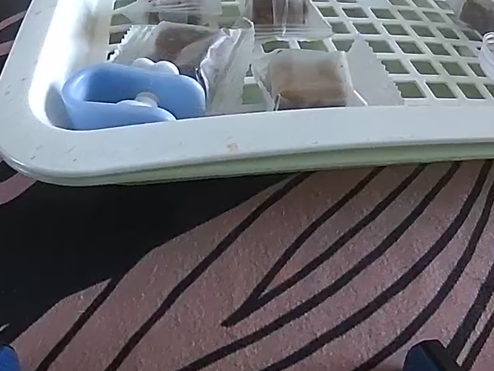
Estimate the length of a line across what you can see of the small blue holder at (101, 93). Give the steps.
Real size ≈ 4.1 cm
Edge pixels: (63, 100), (200, 85)
Apparent size = √((200 − 63)² + (100 − 85)²) = 138 px
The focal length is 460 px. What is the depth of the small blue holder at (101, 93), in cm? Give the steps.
Depth = focal length × real size / apparent size = 460 × 4.1 / 138 = 13.7 cm
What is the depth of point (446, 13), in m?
0.203
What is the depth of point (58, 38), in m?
0.149
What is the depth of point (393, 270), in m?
0.128
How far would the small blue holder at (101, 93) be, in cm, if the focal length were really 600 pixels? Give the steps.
Depth = focal length × real size / apparent size = 600 × 4.1 / 138 = 17.8 cm
